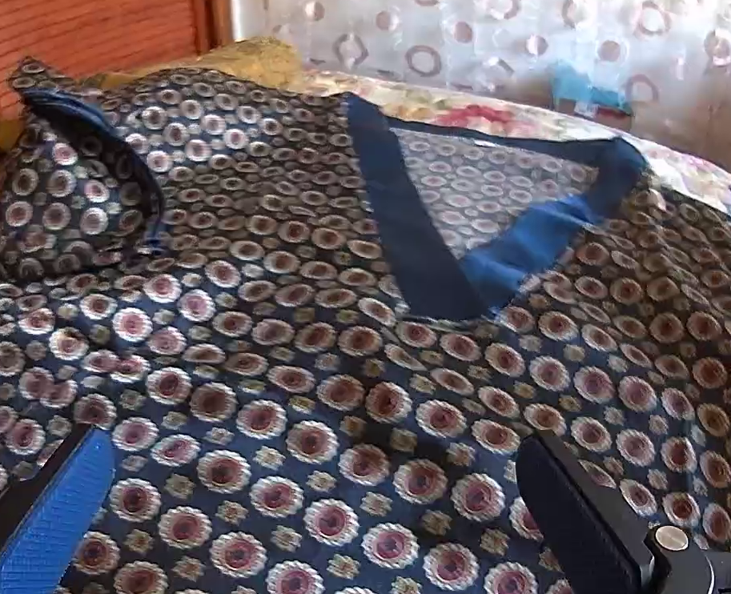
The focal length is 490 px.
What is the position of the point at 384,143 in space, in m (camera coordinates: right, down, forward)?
(0.015, -0.111, 0.346)

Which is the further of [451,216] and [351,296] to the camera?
[451,216]

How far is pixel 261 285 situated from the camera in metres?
0.23

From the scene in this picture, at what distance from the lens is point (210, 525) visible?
13.6 centimetres

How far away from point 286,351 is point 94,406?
8.0 centimetres

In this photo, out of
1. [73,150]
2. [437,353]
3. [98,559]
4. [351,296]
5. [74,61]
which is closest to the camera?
[98,559]

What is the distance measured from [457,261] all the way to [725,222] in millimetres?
218

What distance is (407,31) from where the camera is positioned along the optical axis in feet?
6.08

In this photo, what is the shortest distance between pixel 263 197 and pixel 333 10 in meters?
1.99

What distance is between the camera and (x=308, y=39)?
6.577 ft

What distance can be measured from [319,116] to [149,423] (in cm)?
26.6

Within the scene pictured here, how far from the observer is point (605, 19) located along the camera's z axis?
1.55m

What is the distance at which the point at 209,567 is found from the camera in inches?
4.89

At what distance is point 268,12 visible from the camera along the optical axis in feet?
6.45

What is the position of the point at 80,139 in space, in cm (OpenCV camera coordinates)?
(-16.9, -9.5, 24.9)

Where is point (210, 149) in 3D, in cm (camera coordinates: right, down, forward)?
(-10.4, -10.1, 31.3)

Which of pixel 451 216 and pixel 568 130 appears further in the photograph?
pixel 568 130

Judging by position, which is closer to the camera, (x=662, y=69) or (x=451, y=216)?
(x=451, y=216)

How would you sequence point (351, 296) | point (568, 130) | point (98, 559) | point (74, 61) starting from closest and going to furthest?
1. point (98, 559)
2. point (351, 296)
3. point (74, 61)
4. point (568, 130)

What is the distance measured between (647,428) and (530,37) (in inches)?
77.58

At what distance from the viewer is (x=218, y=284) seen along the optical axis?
0.22 meters

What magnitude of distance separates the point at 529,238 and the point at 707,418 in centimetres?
14.1

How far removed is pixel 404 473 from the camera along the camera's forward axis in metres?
0.15
